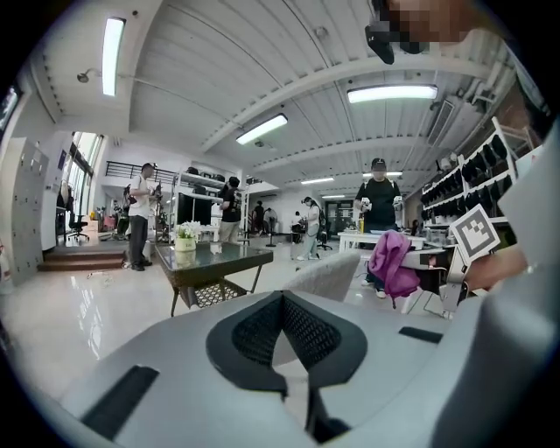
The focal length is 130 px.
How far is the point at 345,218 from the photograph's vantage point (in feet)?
16.982

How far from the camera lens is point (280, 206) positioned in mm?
5766

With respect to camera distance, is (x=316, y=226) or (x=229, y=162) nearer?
(x=316, y=226)

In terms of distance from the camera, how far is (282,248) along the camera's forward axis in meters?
4.722

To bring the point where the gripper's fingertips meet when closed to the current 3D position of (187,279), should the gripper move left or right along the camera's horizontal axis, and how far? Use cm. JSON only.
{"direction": "left", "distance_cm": 36.4}

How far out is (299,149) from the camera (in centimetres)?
328.1

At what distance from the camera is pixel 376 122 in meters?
1.849

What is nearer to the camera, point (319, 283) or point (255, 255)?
point (319, 283)

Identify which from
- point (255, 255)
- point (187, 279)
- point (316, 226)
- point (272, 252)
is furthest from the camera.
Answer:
point (316, 226)

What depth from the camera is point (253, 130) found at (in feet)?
6.892

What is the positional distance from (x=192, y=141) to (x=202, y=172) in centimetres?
100.2

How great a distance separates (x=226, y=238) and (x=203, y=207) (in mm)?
754

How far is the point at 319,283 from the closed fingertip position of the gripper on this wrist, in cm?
9.2

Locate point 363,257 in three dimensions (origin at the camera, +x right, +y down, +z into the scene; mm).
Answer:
(797, 305, 1128)

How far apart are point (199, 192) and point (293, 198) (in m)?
3.741

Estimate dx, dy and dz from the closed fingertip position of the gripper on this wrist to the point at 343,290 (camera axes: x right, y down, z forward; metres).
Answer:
(0.113, 0.070, 0.116)

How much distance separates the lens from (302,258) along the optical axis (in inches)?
127.29

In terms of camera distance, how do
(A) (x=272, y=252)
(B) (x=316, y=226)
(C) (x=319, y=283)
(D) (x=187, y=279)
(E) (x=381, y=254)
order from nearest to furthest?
(C) (x=319, y=283) < (E) (x=381, y=254) < (D) (x=187, y=279) < (A) (x=272, y=252) < (B) (x=316, y=226)

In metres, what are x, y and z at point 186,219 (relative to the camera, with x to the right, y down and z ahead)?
(-1.515, -0.108, 1.901)

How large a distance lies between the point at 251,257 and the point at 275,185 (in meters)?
4.949

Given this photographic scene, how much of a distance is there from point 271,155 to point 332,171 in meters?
2.259

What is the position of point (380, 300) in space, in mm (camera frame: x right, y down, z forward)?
(1265, 947, 1310)

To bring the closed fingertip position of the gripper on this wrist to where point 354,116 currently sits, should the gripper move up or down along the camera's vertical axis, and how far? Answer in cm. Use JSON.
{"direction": "up", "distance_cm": 210.7}

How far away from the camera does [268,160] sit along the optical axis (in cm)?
400.2

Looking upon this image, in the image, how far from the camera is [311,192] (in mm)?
5293

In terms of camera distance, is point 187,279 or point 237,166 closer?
point 187,279

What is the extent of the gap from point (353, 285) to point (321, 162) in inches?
142.05
